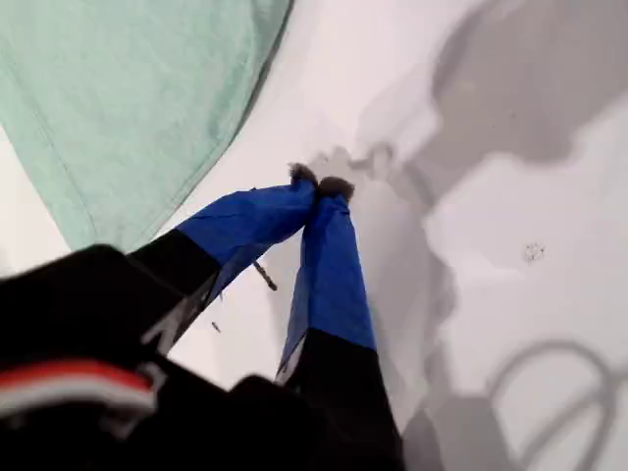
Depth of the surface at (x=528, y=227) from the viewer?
Depth: 175 mm.

